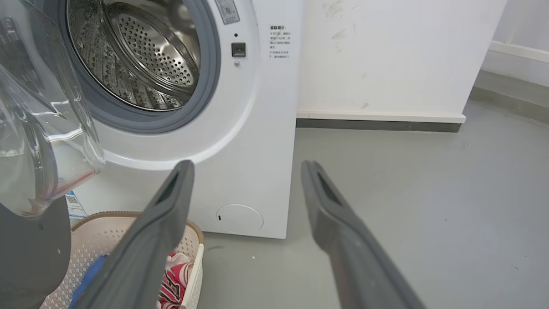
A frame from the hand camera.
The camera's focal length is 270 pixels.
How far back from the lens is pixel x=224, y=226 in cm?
about 67.1 cm
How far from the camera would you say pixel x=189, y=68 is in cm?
about 83.8 cm
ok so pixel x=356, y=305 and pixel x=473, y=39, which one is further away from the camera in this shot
pixel x=473, y=39
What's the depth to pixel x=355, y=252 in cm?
about 7.8 cm
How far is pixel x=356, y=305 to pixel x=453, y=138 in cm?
about 127.7 cm
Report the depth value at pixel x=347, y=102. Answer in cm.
about 110.8 cm
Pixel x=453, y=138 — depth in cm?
about 114.5 cm
